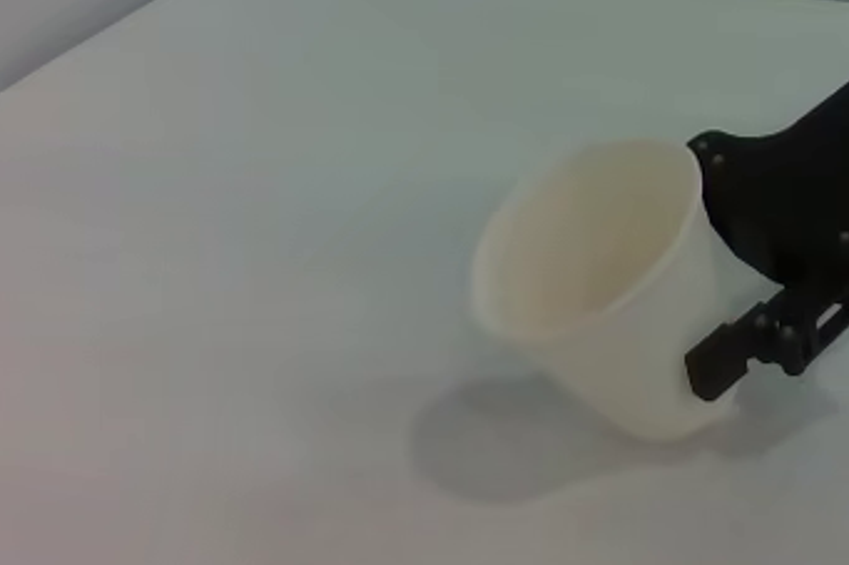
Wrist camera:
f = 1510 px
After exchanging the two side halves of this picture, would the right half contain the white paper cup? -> no
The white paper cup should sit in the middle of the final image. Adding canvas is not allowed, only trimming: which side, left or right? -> left
